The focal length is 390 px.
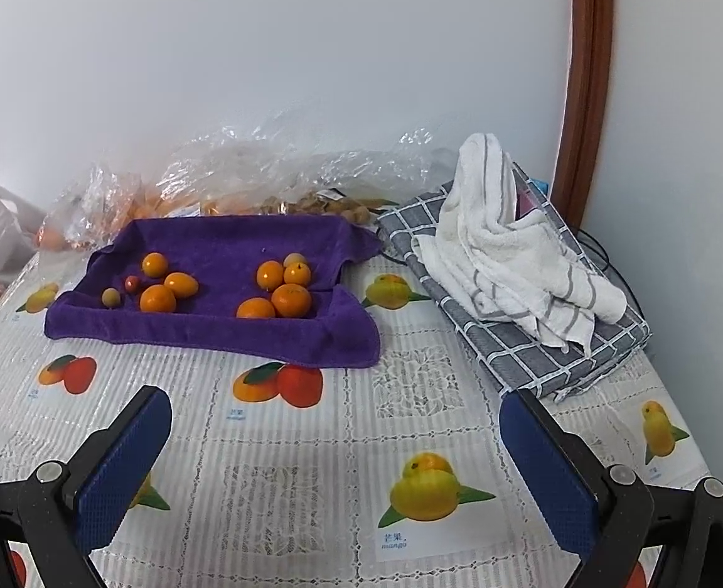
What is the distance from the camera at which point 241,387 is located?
13.38 inches

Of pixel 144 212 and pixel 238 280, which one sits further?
pixel 144 212

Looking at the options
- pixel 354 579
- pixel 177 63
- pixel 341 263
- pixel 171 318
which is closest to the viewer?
pixel 354 579

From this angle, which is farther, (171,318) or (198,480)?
(171,318)

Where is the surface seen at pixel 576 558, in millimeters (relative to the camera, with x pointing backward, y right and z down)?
(-205, 163, 196)

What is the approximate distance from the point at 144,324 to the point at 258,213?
239 mm

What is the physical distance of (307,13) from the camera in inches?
17.93

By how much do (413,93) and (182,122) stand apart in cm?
37.5

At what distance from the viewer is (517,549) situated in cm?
21.9

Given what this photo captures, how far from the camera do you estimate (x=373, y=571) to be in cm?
21.5

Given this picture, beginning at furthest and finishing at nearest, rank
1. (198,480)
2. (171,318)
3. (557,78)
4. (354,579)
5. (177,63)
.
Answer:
1. (557,78)
2. (177,63)
3. (171,318)
4. (198,480)
5. (354,579)

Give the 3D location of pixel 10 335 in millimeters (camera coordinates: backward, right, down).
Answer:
(-360, -470, 63)

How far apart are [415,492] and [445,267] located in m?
0.24

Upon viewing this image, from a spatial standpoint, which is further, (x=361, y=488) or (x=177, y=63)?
(x=177, y=63)

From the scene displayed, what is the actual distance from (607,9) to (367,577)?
76.6cm

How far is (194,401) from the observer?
0.32 meters

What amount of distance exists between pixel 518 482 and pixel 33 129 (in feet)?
3.03

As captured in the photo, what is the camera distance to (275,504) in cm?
25.3

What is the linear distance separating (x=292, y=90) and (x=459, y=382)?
1.556 ft

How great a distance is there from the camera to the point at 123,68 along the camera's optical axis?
0.47 m

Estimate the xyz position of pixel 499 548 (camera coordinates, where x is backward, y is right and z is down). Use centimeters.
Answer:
(-22.2, 10.1, 18.2)

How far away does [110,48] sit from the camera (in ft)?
1.46

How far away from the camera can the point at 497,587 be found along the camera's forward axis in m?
0.20
